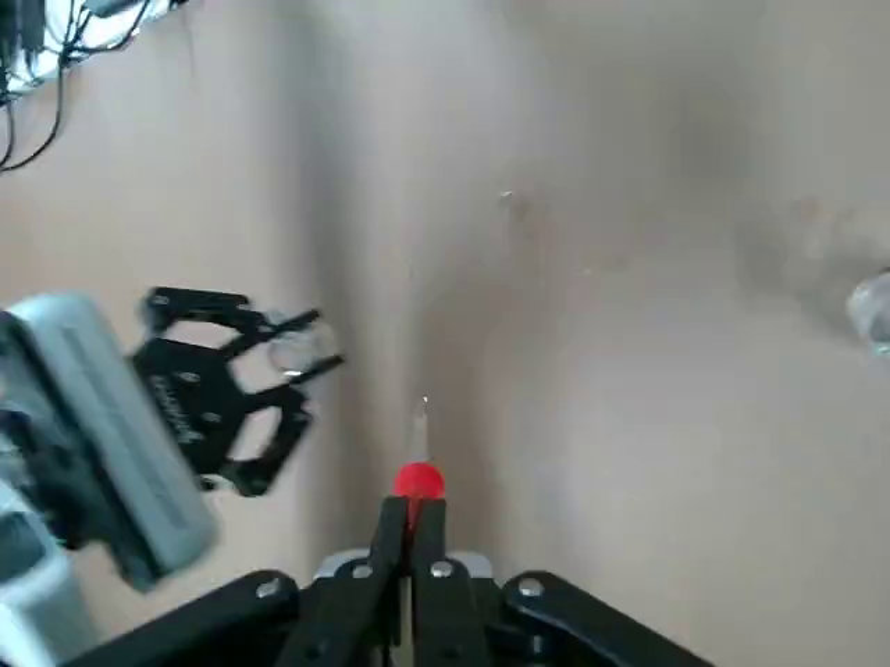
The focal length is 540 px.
how to center the jaws on the dropper seen at [419, 482]? left or right, up or down, how much
Say it as you would aloud. -> Zero centimetres right, one centimetre up
